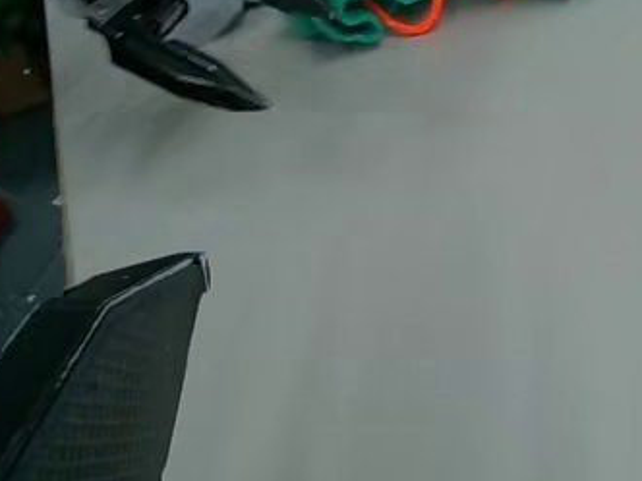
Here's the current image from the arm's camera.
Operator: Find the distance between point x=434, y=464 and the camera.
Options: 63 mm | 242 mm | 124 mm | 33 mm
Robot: 242 mm
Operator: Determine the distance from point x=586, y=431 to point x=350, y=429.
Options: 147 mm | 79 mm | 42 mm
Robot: 79 mm
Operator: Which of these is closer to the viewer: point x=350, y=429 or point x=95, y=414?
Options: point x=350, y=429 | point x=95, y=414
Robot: point x=95, y=414
